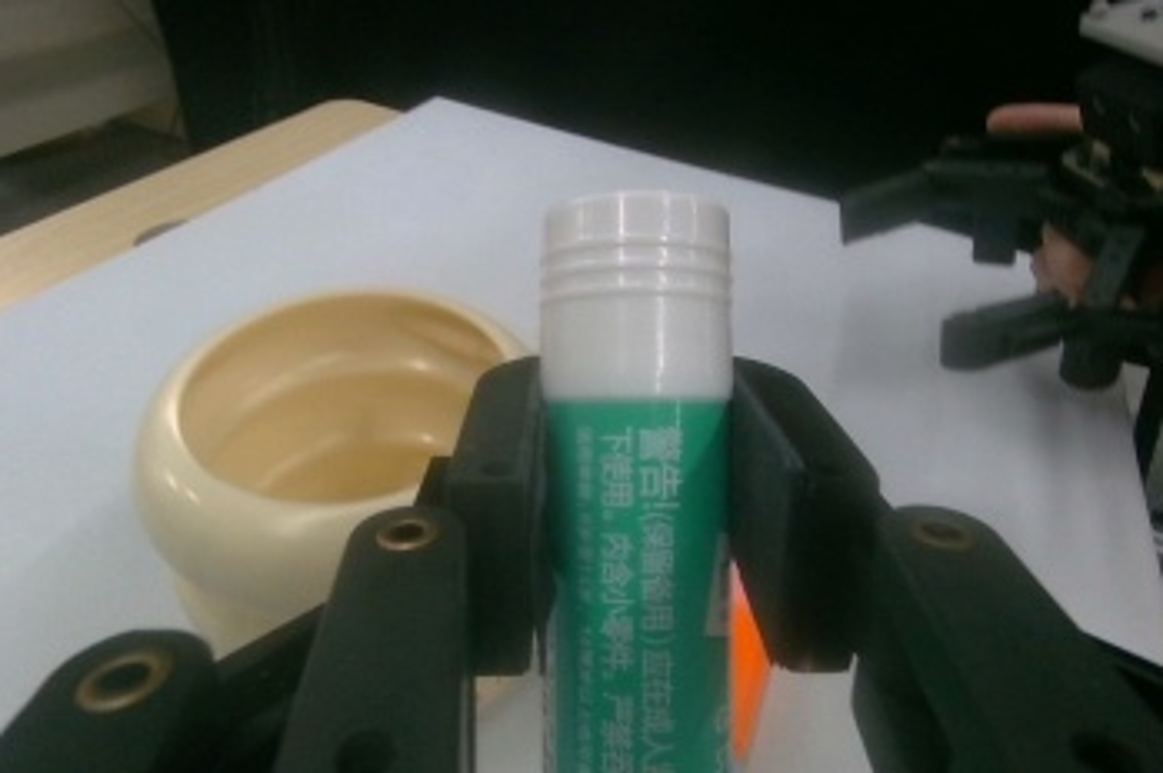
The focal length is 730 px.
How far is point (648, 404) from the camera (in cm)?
8.1
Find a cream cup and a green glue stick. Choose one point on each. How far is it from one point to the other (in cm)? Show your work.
Cream cup: pixel (304, 414), depth ≈ 22.0 cm
Green glue stick: pixel (634, 328), depth ≈ 8.3 cm
Offset in the image plane ≈ 8.9 cm
Depth offset = 22.0 - 8.3 = 13.7 cm
Total distance = √(offset in the image plane² + depth offset²) = √(8.9² + 13.7²) = 16.3 cm
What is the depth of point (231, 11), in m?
1.28
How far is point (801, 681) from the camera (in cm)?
23.1
